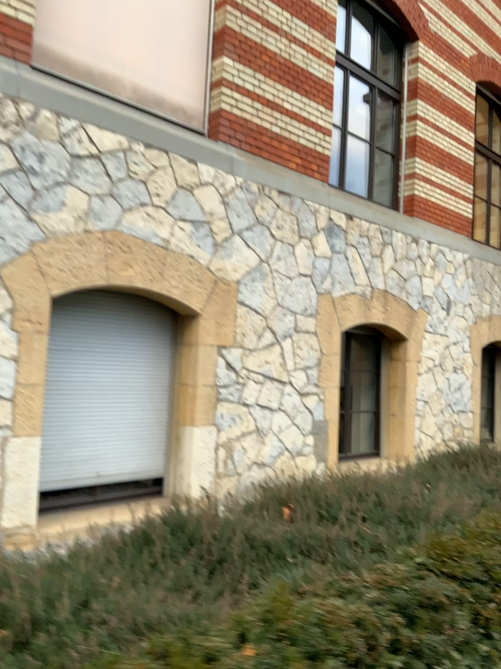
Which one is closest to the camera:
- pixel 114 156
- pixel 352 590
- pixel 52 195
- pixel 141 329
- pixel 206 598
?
pixel 352 590

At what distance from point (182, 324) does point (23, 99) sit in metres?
2.13

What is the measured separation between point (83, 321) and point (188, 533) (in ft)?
6.70

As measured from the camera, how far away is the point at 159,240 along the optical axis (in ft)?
14.9

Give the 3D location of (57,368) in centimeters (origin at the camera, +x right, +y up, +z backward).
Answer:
(-147, -32, -427)

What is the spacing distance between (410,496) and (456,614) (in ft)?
7.63

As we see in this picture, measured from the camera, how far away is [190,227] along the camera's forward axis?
4758 mm

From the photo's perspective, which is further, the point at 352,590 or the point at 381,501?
the point at 381,501

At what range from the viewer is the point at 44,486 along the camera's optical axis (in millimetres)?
4199

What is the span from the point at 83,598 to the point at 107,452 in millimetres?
2296

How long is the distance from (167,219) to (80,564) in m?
2.83

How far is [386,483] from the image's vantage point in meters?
4.07

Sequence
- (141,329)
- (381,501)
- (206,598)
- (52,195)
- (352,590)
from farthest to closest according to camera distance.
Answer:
(141,329) → (52,195) → (381,501) → (206,598) → (352,590)

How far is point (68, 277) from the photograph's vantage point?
3.99 m

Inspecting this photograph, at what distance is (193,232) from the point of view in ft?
15.7

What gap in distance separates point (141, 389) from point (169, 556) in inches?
82.7

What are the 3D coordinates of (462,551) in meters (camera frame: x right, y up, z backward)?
(0.62, -0.65, -1.62)

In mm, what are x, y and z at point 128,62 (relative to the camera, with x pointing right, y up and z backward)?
(-1010, 2192, -4633)

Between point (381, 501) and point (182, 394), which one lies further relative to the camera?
point (182, 394)

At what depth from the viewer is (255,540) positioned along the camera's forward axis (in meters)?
2.99

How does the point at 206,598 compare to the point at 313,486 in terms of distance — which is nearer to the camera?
the point at 206,598

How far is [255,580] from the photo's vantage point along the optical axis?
2.57 meters

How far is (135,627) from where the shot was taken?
2.18 m
